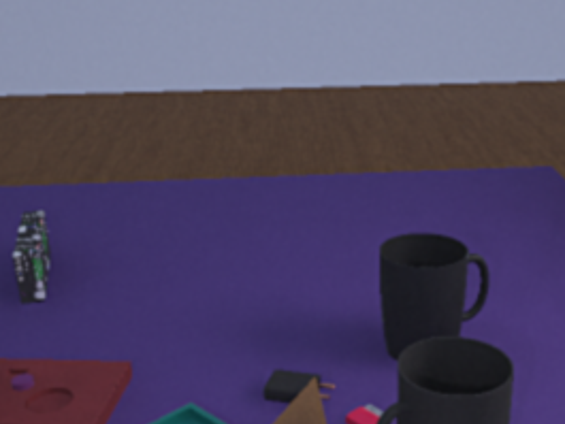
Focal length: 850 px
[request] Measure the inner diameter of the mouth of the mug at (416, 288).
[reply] 0.089 m
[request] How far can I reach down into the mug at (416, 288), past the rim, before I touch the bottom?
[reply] 0.112 m
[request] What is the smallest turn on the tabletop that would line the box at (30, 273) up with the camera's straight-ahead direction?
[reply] 10°
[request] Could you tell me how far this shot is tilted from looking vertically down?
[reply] 69°
